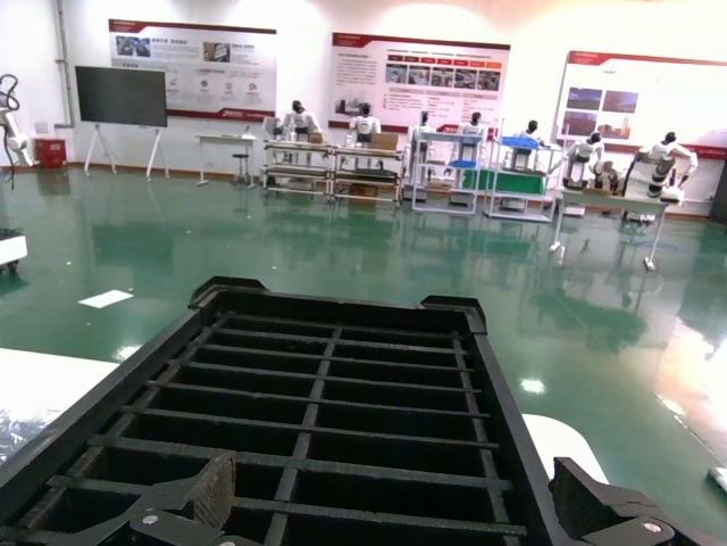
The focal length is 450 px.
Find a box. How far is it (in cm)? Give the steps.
Position in the image: (49, 148)
Edge pixels: (51, 139), (51, 167)
Size in the image = 167 - 139 = 28 px
True size ≈ 45.0 cm
Depth = focal length · true size / size in the image = 450 · 45.0 / 28 = 723.2 cm
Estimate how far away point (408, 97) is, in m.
7.025
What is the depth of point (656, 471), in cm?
161.1
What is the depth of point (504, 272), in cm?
402.0
